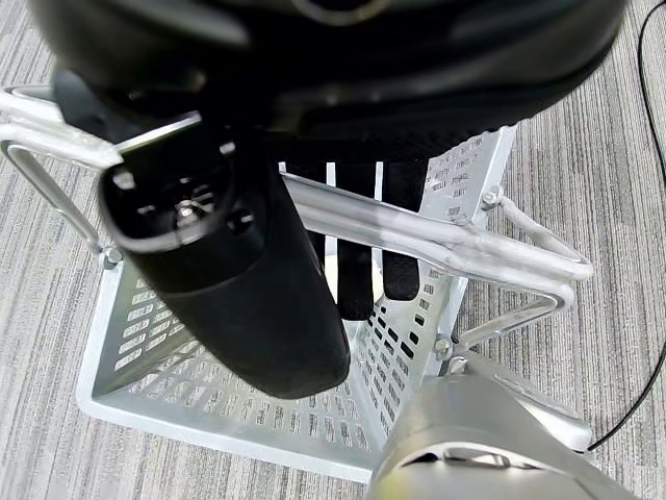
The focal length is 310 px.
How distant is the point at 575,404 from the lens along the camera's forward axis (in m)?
0.566

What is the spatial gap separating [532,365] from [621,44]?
78.0cm

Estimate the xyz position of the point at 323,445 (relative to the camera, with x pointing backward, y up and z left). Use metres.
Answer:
(-0.271, -0.160, 0.008)

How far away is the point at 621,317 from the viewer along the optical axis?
0.588 meters

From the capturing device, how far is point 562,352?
58.9cm

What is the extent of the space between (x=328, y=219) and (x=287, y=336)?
4.1cm

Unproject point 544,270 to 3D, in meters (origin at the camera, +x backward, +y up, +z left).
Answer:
(-0.134, -0.004, -0.091)

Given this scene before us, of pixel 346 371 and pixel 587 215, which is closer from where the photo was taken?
pixel 346 371

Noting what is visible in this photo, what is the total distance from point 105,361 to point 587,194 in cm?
84.9

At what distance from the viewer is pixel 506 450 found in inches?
4.78

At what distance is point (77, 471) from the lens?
2.030ft

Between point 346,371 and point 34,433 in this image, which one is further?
point 34,433

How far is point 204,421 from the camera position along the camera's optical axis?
27.6 centimetres

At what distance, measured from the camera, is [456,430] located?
0.457 feet

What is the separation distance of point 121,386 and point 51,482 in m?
0.602

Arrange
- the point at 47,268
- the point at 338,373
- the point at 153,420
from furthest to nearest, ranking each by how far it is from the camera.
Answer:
the point at 47,268 > the point at 153,420 > the point at 338,373

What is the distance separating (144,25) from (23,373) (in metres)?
0.991

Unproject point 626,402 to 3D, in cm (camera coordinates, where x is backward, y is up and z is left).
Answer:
(-55.4, -25.5, -52.6)

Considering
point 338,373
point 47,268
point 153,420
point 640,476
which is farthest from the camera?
point 47,268

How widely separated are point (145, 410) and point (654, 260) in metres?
0.863

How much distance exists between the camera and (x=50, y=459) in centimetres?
63.5

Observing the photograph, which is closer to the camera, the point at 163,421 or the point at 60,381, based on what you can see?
the point at 163,421

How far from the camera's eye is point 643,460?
0.532m
